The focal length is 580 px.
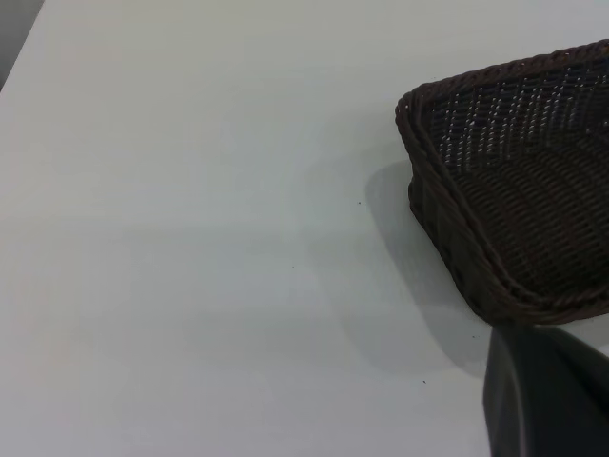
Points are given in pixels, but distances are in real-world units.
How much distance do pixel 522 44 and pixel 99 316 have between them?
1.638ft

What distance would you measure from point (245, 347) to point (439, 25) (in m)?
0.41

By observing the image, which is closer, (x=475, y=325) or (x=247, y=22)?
(x=475, y=325)

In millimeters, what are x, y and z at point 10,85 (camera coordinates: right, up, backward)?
(-284, 143, -558)

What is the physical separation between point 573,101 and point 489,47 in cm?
15.6

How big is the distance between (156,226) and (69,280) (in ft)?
0.26

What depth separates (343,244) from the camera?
48.0cm

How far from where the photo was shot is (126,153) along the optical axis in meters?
0.52

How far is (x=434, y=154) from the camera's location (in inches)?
15.75

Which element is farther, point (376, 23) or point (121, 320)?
point (376, 23)

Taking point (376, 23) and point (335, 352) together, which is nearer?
point (335, 352)

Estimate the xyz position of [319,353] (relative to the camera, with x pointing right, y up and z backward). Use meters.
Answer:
(0.006, -0.087, -0.429)

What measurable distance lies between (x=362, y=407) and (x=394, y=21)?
1.383 feet

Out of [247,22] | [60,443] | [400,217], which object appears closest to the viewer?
[60,443]

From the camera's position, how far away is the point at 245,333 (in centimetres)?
43.4

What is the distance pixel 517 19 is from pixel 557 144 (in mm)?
210

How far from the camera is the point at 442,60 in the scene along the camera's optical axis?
60.4cm

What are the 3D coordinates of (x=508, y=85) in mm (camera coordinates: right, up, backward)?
(153, 116, -454)

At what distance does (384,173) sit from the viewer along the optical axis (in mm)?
522

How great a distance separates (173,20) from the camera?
618 mm

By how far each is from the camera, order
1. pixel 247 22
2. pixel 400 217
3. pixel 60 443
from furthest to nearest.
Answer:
pixel 247 22 > pixel 400 217 > pixel 60 443

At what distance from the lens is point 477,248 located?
1.188ft

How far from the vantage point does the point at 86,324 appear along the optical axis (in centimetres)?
43.2
